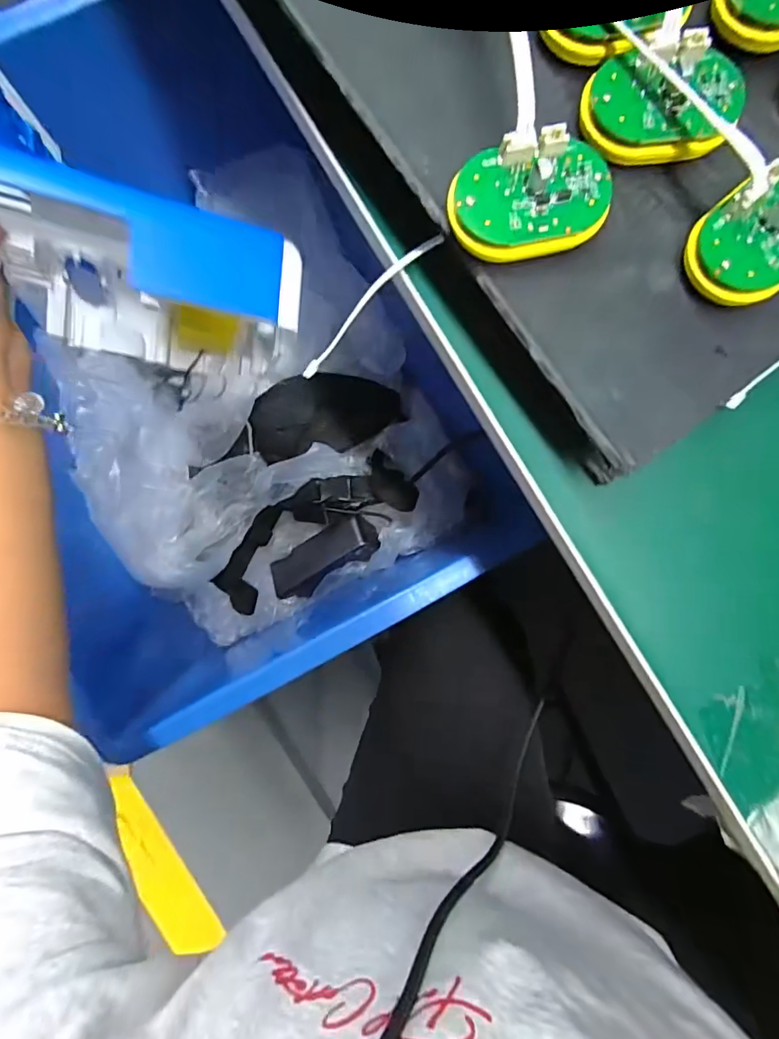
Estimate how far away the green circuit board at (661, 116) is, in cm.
16.5
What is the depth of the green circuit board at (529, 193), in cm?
15.9
